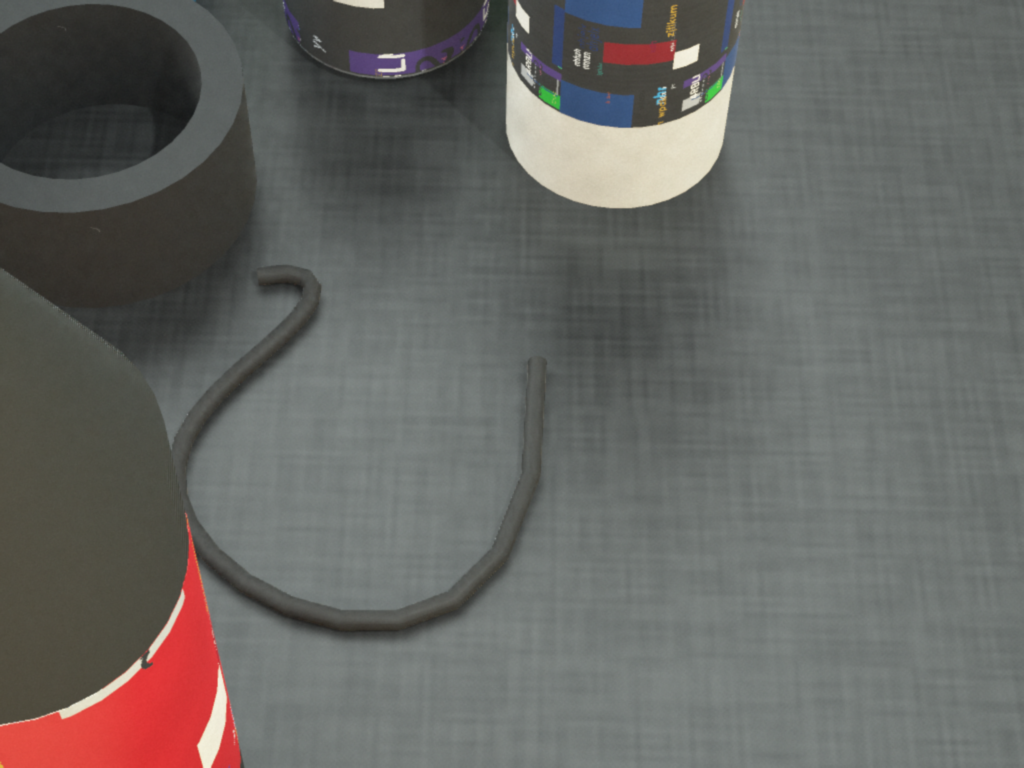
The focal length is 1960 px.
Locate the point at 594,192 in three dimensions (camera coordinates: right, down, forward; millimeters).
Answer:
(28, -64, 657)

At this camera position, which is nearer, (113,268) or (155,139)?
(113,268)

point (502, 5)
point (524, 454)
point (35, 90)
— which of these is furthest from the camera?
point (502, 5)

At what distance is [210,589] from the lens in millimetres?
576

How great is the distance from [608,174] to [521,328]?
0.061 meters

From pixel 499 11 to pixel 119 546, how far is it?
1.282 ft

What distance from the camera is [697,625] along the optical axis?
57.2 cm

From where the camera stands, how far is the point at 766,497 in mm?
597

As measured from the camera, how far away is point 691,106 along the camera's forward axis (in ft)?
2.068

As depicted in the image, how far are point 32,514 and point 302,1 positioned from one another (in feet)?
1.177

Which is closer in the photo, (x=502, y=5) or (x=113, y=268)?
(x=113, y=268)

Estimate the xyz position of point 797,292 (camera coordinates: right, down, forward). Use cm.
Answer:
(9.4, -3.0, 64.3)

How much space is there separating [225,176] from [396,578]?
5.64 inches

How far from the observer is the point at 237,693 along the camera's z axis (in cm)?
55.7

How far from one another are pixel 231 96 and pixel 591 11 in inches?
4.71

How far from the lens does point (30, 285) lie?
2.065ft

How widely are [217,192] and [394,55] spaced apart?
9.3 centimetres

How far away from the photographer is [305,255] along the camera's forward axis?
64.8 centimetres

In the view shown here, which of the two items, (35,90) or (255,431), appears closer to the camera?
(255,431)

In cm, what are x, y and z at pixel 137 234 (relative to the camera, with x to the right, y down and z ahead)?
(-11.7, -4.7, 61.0)

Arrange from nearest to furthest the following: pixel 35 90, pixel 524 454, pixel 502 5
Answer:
pixel 524 454 < pixel 35 90 < pixel 502 5

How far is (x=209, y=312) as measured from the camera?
0.634 meters

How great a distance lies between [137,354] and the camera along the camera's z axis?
0.624 metres
